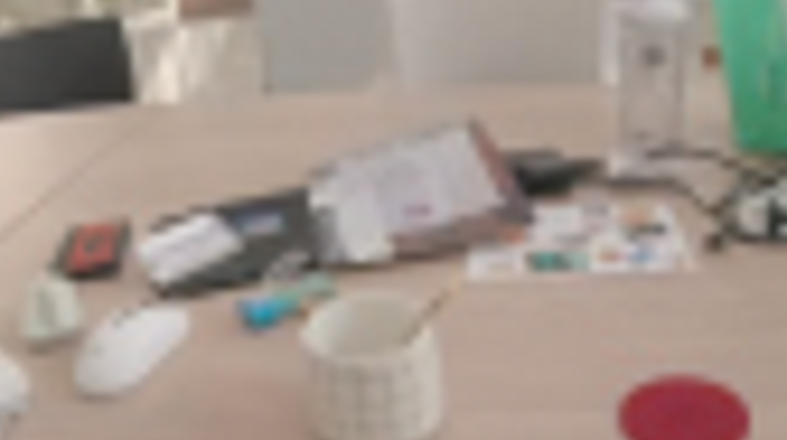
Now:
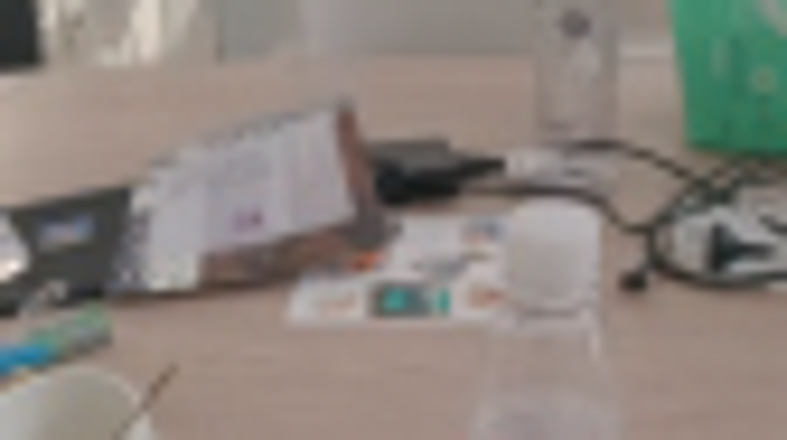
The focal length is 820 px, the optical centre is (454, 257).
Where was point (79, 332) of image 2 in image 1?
[309, 292]
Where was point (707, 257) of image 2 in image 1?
[765, 224]
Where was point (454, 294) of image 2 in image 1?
[589, 255]
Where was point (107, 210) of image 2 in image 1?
[291, 207]
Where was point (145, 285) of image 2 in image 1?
[350, 257]
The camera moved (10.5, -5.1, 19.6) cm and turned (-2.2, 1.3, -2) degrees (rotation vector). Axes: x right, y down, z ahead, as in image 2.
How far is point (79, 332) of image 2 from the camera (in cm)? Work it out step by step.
In image 1: (309, 292)
Lens distortion: too large to triangulate
Estimated depth ≈ 49.8 cm
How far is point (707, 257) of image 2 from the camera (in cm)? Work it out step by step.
In image 1: (765, 224)
Lens distortion: too large to triangulate
Estimated depth ≈ 56.8 cm
